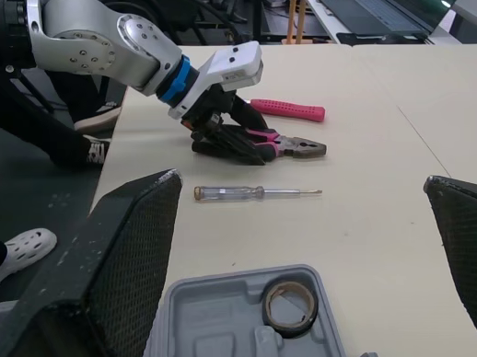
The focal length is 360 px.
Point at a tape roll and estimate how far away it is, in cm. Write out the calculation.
Pixel: (287, 330)
Endpoints: (290, 281), (290, 338)
Apparent size = 338 - 281 = 57 px
True size ≈ 4.1 cm
Distance = focal length · true size / apparent size = 360 · 4.1 / 57 = 25.9 cm
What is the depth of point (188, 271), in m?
0.30
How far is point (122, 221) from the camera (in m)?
0.07
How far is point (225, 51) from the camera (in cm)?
37.0
